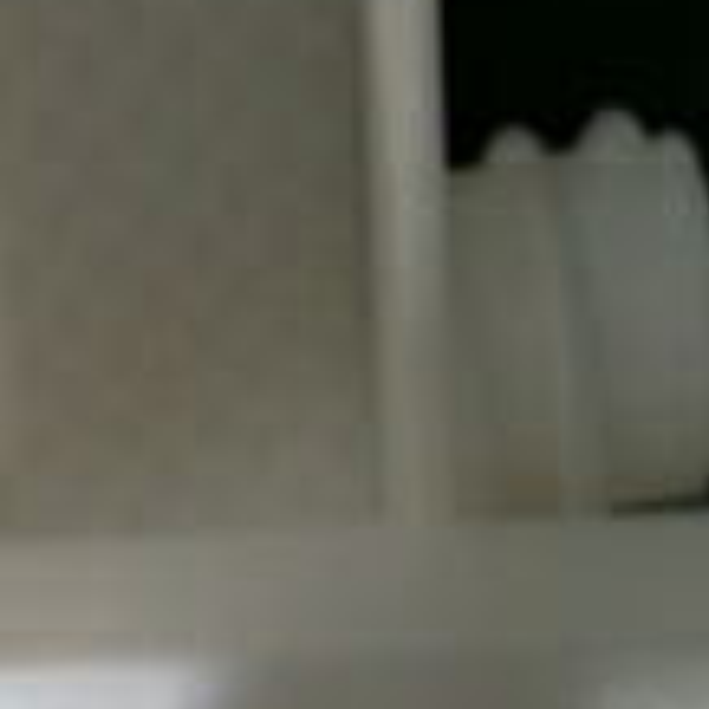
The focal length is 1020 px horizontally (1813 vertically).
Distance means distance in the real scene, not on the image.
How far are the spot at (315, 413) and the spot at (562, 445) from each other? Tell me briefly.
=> ~5 cm
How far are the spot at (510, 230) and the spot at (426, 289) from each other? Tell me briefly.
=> ~1 cm
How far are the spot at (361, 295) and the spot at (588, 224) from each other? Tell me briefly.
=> ~4 cm
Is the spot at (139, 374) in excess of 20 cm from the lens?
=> No.
